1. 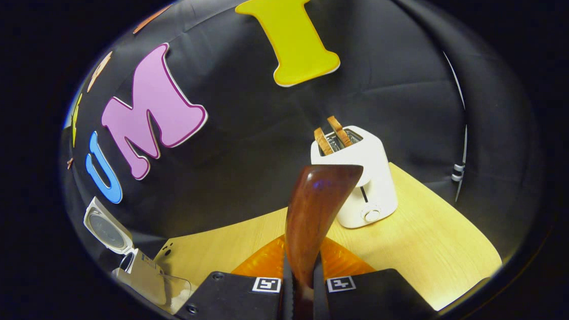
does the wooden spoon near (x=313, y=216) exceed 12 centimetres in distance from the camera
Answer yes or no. no
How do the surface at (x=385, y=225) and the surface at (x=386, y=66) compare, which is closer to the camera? the surface at (x=385, y=225)
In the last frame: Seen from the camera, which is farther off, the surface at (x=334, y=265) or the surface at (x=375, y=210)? the surface at (x=375, y=210)
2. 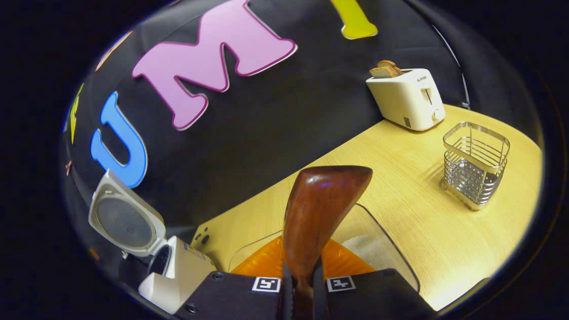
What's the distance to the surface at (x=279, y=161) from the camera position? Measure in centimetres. approx. 47.5 centimetres
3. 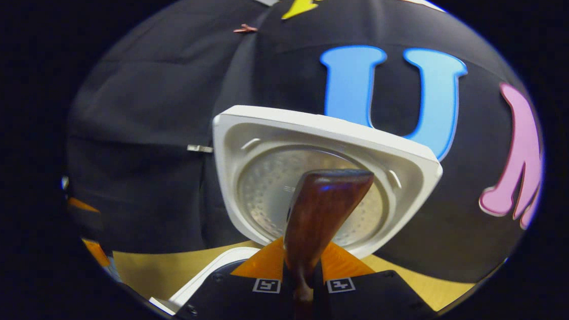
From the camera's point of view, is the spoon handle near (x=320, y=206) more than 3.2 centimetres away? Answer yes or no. yes
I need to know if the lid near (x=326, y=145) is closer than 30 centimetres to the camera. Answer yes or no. yes
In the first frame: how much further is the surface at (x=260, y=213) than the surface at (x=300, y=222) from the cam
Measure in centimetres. approx. 39.8 centimetres
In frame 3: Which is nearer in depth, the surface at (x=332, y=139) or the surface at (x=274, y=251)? the surface at (x=274, y=251)
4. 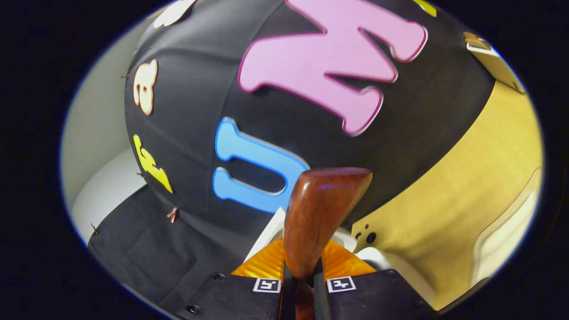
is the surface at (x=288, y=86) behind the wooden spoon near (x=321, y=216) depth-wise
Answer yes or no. yes
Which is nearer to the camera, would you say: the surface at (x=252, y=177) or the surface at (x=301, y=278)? the surface at (x=301, y=278)
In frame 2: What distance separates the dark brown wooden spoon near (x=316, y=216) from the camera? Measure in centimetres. approx. 6.7 centimetres
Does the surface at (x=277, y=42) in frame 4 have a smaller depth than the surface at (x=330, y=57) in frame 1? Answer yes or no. yes
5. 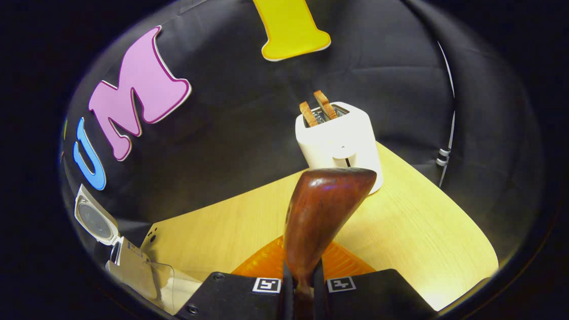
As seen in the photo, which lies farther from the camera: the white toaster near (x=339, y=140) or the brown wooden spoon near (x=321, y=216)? the white toaster
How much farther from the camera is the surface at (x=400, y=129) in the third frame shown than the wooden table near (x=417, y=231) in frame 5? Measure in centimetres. 8.8 centimetres
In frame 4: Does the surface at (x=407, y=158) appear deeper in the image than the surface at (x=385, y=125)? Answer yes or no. yes
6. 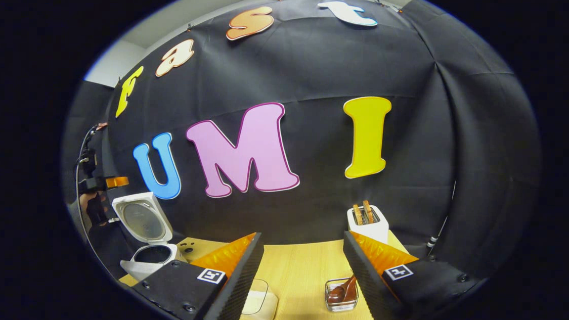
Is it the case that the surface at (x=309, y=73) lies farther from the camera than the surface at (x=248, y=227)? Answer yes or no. no
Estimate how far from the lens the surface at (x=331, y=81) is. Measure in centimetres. approx. 42.5 centimetres
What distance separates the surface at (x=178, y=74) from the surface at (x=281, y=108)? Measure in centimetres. approx. 47.2 centimetres
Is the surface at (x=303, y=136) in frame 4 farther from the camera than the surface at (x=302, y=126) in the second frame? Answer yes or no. no
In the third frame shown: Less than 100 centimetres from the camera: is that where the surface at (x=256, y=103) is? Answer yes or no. yes
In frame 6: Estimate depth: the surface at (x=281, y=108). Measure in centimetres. approx. 45.1 centimetres
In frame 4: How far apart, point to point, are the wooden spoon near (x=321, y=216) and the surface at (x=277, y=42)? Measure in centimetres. approx. 31.6 centimetres
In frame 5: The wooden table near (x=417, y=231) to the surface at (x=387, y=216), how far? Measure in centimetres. approx. 6.1 centimetres
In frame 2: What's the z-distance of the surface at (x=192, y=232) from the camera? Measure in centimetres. approx. 59.1 centimetres
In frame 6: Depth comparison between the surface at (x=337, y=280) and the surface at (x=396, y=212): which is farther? the surface at (x=396, y=212)
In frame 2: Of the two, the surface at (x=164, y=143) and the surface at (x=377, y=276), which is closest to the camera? the surface at (x=377, y=276)
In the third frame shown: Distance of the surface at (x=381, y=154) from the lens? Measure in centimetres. approx. 11.5 centimetres
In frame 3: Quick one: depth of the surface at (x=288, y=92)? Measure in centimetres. approx. 43.5 centimetres
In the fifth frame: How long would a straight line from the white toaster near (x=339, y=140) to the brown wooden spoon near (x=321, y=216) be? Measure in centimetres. approx. 16.1 centimetres
